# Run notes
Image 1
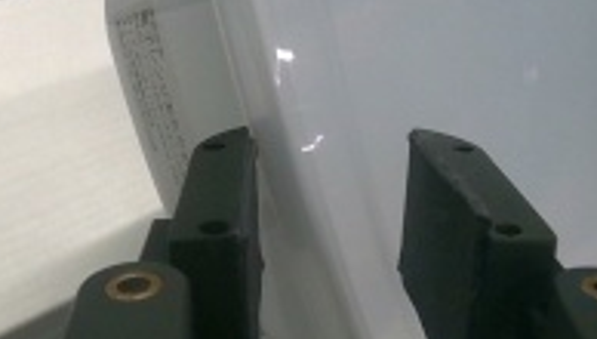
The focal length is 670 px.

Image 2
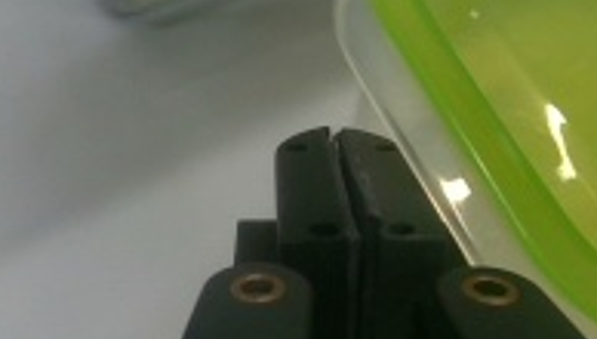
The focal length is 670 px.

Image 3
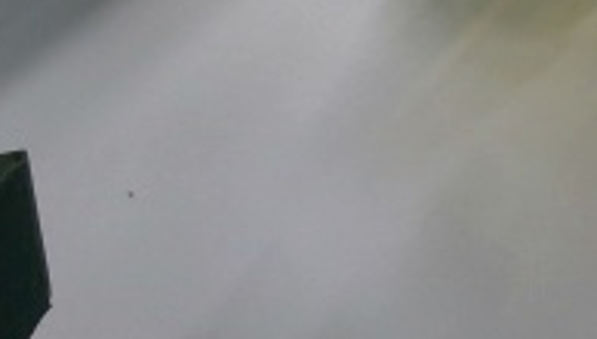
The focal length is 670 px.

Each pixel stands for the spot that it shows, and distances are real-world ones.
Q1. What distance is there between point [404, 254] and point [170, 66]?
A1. 0.078m

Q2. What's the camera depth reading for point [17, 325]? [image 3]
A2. 0.087m

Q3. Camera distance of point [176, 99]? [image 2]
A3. 0.164m

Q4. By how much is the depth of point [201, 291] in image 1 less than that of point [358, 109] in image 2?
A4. 0.091m

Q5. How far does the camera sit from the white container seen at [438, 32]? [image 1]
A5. 0.144m

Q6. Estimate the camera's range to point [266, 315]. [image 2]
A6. 0.073m

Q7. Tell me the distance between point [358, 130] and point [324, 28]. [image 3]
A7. 0.034m

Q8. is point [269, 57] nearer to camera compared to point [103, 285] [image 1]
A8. Nope

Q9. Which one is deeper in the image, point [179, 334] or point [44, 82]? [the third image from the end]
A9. Point [44, 82]

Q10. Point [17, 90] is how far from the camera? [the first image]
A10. 0.218m

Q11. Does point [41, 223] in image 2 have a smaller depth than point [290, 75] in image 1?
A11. Nope

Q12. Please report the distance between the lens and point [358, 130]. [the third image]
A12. 0.163m

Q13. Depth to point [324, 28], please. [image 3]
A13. 0.181m

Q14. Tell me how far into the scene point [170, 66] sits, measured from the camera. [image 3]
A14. 0.174m

